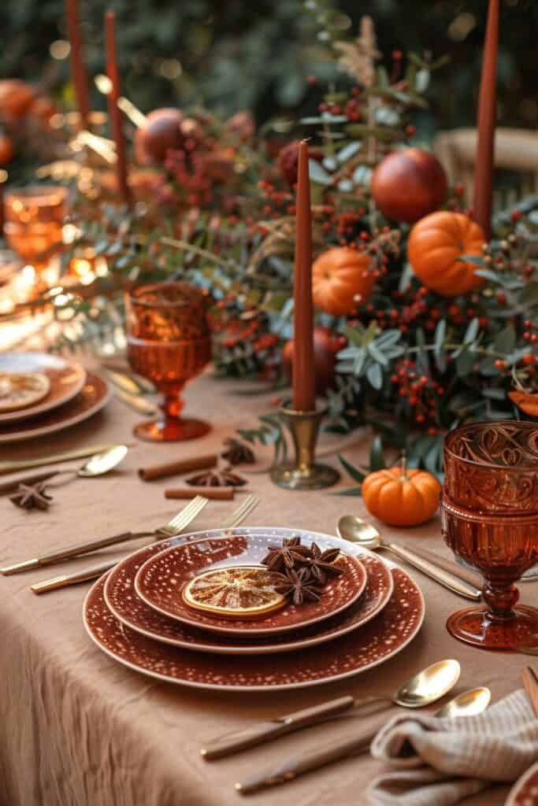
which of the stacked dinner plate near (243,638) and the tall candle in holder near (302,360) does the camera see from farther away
tall candle in holder
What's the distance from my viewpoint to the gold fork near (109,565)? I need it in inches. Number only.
53.4
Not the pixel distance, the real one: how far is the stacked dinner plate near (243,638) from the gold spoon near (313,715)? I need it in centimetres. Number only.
9.9
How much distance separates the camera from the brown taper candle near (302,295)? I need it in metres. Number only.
1.481
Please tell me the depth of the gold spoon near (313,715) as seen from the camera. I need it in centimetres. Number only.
111.8
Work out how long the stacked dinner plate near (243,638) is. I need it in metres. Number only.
0.255
